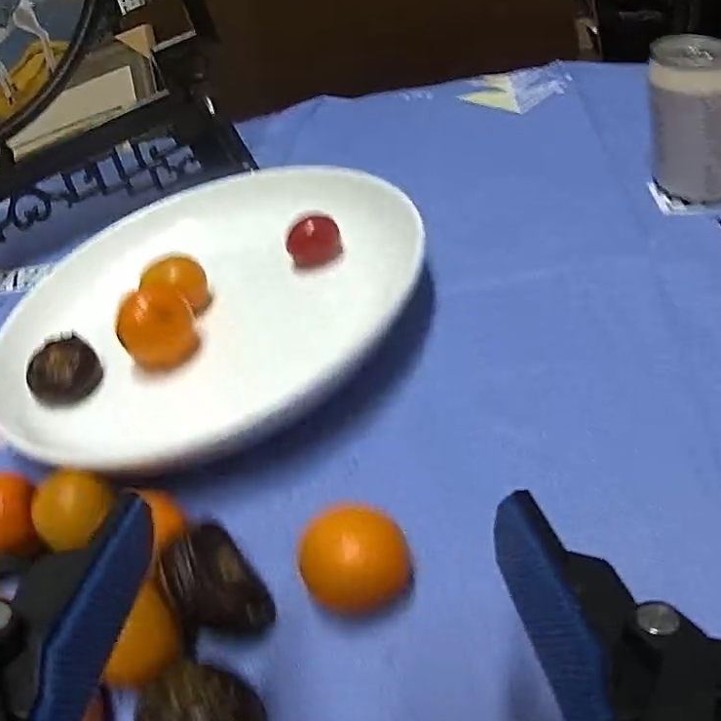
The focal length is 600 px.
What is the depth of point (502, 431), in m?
0.227
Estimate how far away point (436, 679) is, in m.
0.160
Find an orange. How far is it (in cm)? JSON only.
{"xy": [357, 565], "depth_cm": 17.1}
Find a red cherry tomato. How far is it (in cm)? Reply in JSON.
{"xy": [313, 240], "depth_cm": 33.0}
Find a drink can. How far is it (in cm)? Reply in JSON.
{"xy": [698, 81], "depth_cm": 25.6}
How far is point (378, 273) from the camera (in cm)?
31.0
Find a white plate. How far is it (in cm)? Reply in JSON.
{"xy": [285, 332], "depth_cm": 30.4}
